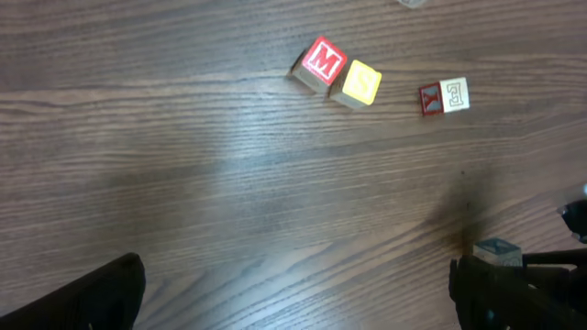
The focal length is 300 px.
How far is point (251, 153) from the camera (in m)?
0.26
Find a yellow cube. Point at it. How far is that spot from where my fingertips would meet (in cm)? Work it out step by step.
Where the fingertips would meet: pixel (291, 271), depth ~ 9.5 cm
Yellow cube: pixel (353, 92), depth ~ 25.0 cm
Forward = object depth - fingertip depth = 25.0 - 9.5 = 15.5 cm
Right of the fingertips ~ 5.0 cm
Down from the fingertips ~ -9.5 cm
Distance = sqrt(forward**2 + right**2 + down**2) = sqrt(15.5**2 + 5.0**2 + (-9.5)**2) = 18.9 cm
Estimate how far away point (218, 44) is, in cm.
24.8
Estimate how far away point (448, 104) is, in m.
0.28
